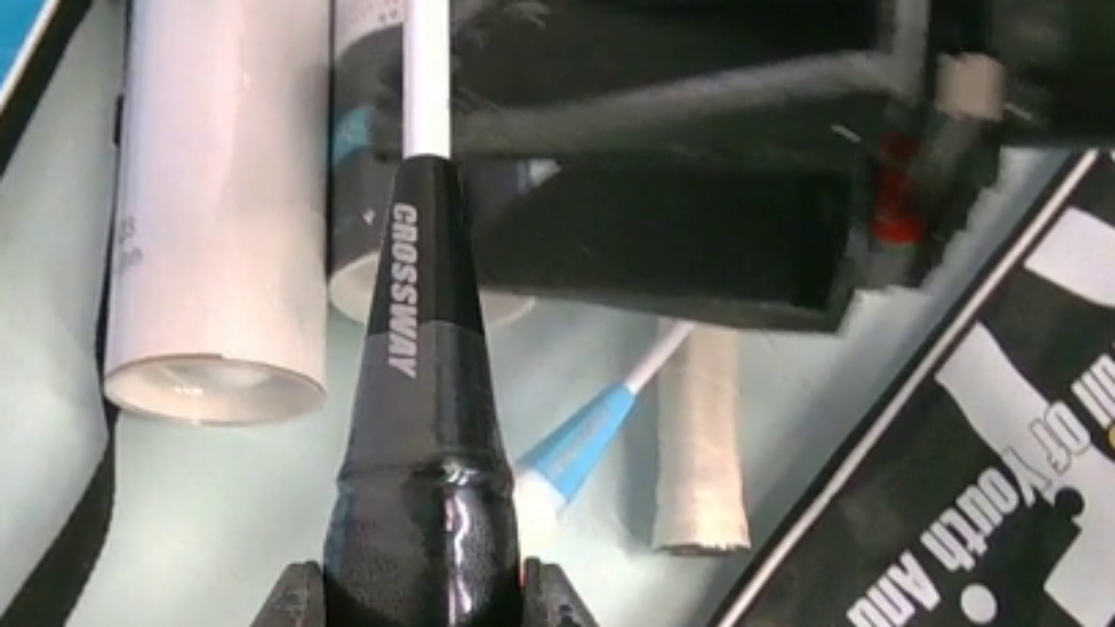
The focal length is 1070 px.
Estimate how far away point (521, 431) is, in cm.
36.4
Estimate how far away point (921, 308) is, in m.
0.39
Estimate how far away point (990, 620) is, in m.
0.35
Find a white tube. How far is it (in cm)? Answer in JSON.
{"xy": [217, 253], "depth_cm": 30.3}
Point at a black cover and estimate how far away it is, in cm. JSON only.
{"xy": [1047, 570], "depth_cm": 36.1}
